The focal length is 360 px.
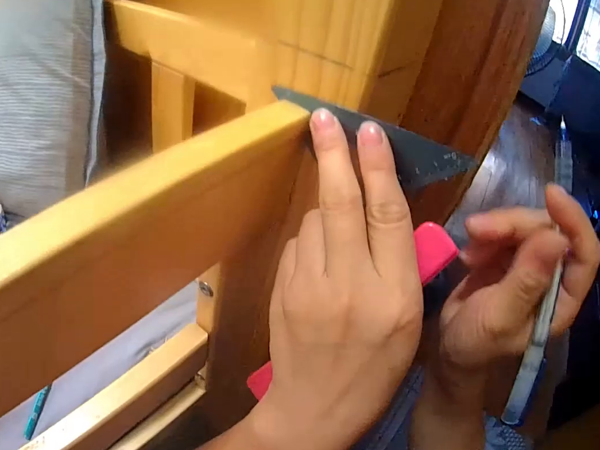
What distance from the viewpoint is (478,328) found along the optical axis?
0.529 feet

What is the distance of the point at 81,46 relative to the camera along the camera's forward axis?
0.319 metres

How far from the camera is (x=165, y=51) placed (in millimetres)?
318

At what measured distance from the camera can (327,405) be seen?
0.480ft

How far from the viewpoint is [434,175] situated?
0.509 ft

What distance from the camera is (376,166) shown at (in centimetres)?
15.4
